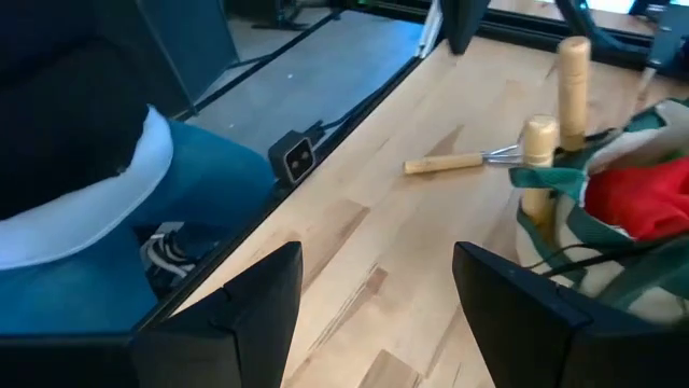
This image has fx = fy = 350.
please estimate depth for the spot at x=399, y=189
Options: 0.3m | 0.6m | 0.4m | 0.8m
0.4m
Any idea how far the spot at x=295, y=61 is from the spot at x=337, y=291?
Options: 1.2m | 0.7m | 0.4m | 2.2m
2.2m
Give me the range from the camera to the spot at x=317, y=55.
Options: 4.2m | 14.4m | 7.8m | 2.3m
2.3m
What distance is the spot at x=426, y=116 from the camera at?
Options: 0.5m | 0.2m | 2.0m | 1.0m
0.5m
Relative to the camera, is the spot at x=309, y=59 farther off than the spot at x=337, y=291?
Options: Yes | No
Yes
